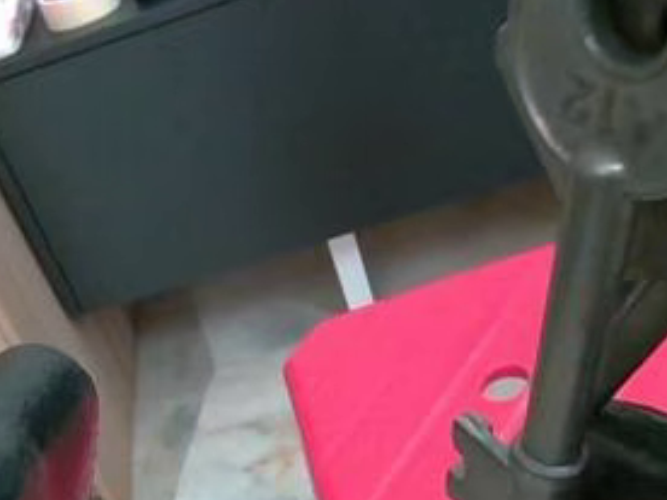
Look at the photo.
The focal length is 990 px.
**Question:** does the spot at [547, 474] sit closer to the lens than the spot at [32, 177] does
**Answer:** yes

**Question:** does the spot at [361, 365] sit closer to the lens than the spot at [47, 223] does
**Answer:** yes

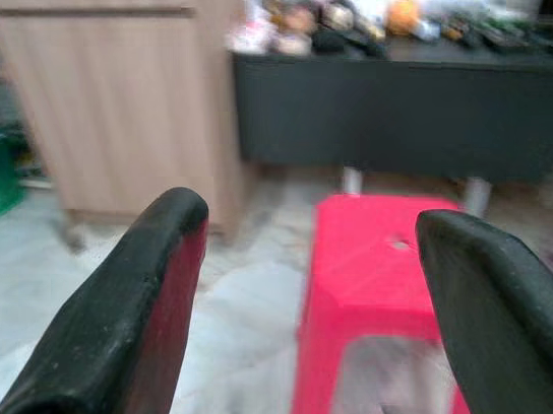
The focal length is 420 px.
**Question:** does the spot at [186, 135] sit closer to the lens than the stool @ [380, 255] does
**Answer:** no

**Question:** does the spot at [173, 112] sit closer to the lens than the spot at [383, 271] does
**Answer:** no

